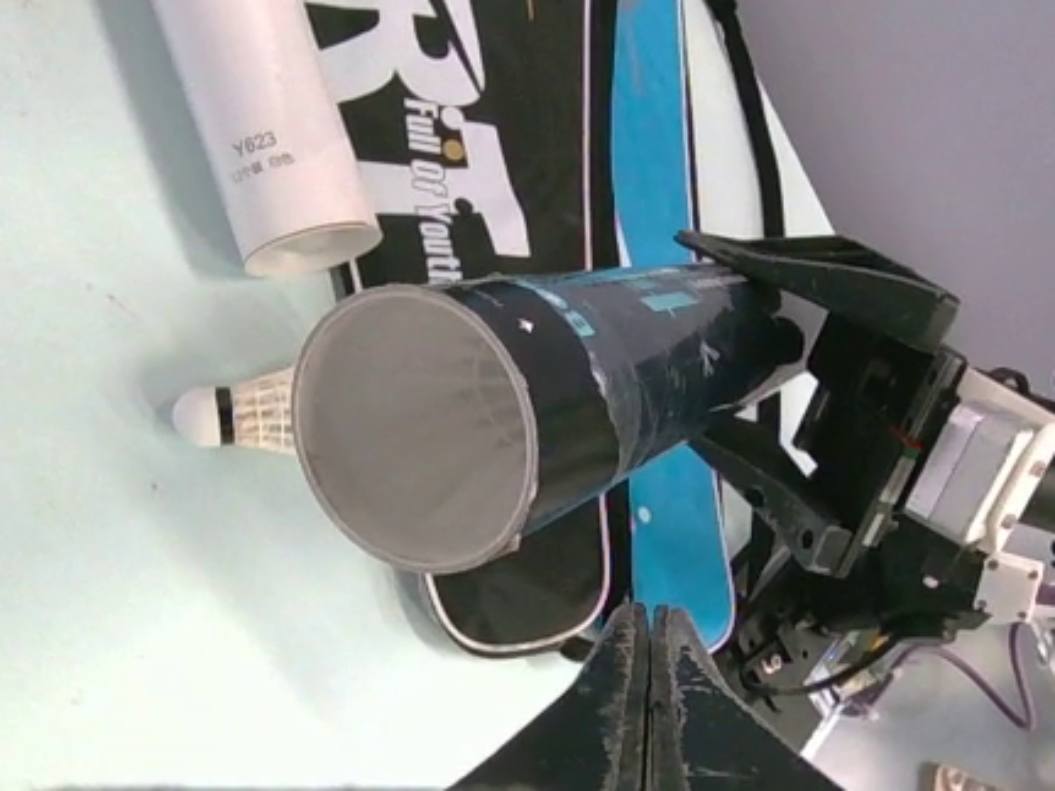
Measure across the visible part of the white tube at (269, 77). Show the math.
True size ≈ 6.3 cm
Opposite edges: (190, 104), (320, 60)
Size in the image = √((320 − 190)² + (104 − 60)²) = 137 px
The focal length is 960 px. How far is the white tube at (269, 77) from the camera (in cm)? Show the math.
Depth = focal length × true size ÷ size in the image = 960 × 6.3 ÷ 137 = 44.1 cm
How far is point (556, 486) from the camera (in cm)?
22.6
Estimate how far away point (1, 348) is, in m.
0.391
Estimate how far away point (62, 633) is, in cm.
38.9
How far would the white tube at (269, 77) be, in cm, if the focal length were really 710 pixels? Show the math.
Depth = focal length × true size ÷ size in the image = 710 × 6.3 ÷ 137 = 32.6 cm
